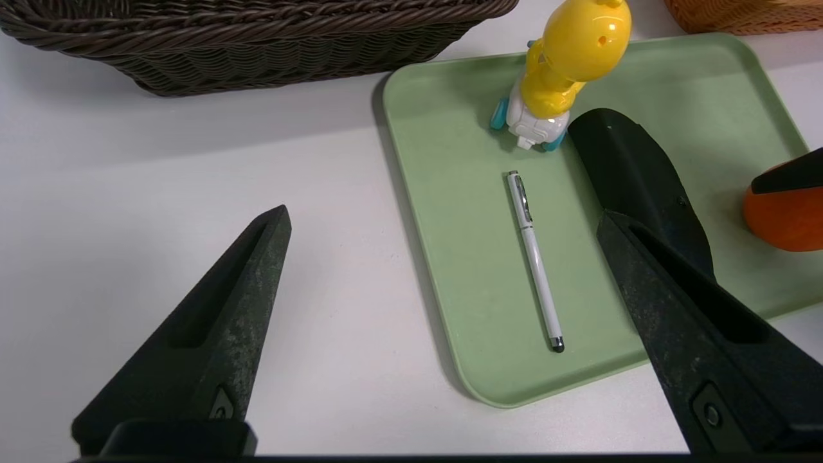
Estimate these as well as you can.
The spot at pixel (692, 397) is 209 millimetres above the tabletop.
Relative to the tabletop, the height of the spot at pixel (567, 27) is 106 millimetres.
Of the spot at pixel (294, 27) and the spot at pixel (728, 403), the spot at pixel (728, 403) is higher.
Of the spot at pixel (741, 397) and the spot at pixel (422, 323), the spot at pixel (741, 397) is higher.
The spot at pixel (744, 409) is 222 millimetres above the tabletop.
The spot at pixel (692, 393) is 209 millimetres above the tabletop.
